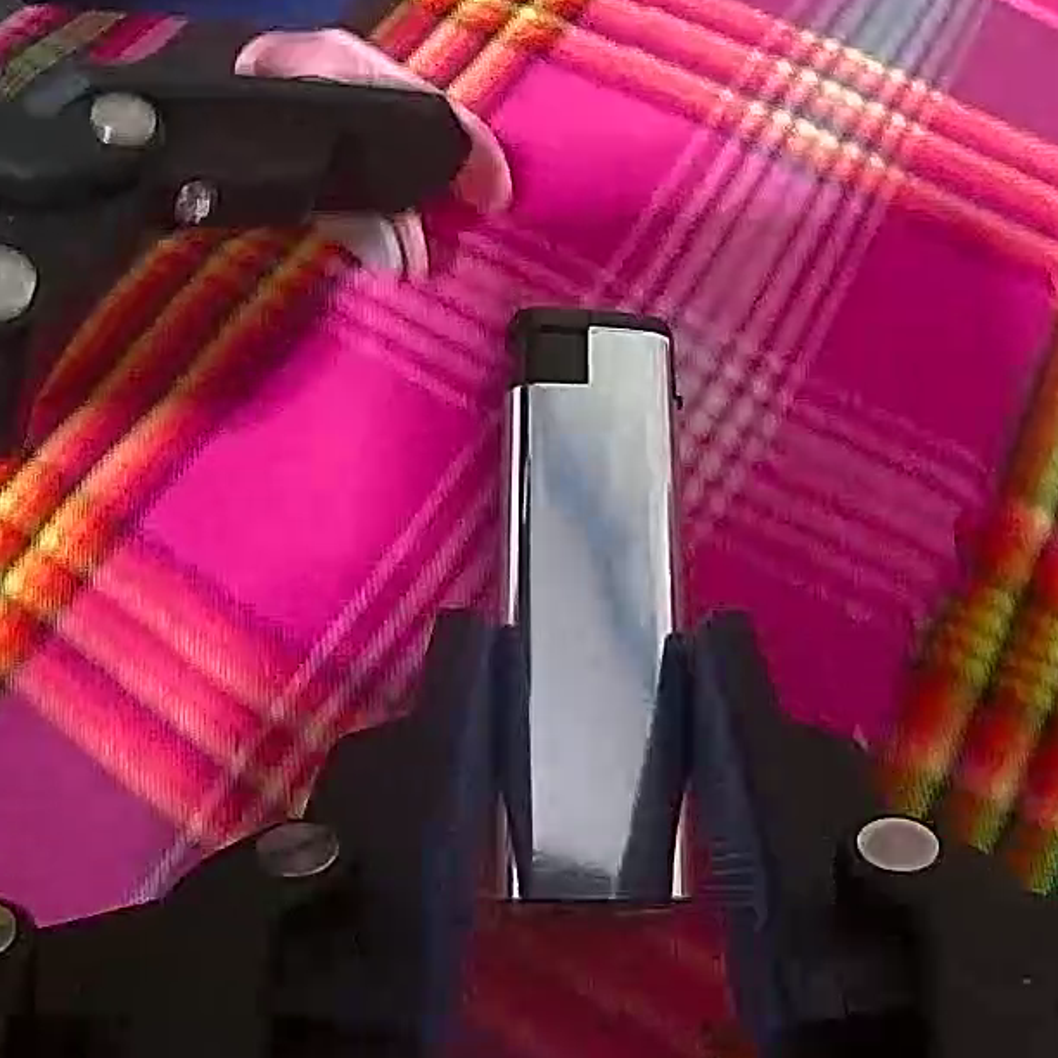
[request] Set the gripper width for the silver lighter: how wide is it in metres? No need to be exact.
[reply] 0.02 m
[request] How far away does the cloth at pixel (1053,125) sit from the point where this was shot?
(A) 0.12 m
(B) 0.18 m
[reply] B
[request] Length of the straight line joining the silver lighter at pixel (592,758) and the cloth at pixel (1053,125)?
(A) 0.28 m
(B) 0.03 m
(C) 0.14 m
(D) 0.07 m
[reply] C
